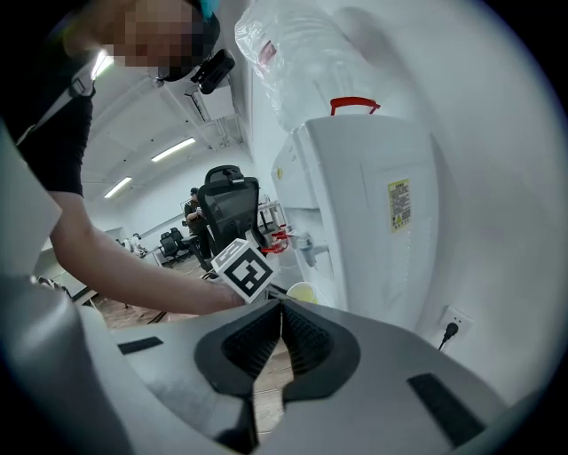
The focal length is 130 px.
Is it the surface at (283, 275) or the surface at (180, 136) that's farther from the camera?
the surface at (180, 136)
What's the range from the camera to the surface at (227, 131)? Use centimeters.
approximately 284 centimeters
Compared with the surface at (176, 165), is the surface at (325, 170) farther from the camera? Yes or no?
no
